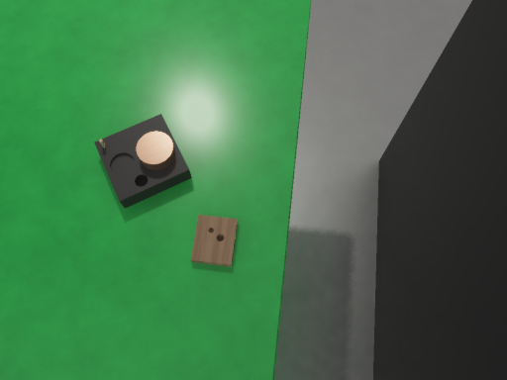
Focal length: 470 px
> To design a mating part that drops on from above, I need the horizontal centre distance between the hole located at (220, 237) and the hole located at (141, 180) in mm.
141
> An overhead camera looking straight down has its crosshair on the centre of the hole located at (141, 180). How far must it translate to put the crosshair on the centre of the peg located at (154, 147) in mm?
48
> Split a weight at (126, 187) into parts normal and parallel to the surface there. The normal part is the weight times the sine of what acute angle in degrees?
90
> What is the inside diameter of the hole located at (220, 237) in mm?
11
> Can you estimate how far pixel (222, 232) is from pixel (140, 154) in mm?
162
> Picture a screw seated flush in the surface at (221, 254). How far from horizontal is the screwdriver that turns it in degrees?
90
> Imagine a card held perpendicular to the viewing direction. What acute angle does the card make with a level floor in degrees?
22
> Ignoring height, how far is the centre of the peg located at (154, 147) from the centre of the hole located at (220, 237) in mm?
156
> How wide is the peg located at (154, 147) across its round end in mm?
53
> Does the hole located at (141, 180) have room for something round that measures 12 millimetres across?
Yes
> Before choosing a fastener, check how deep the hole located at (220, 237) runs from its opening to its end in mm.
11
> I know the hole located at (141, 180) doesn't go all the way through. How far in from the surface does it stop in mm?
18
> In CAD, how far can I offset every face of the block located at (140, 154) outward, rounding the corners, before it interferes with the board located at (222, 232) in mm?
62
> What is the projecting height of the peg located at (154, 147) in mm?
20
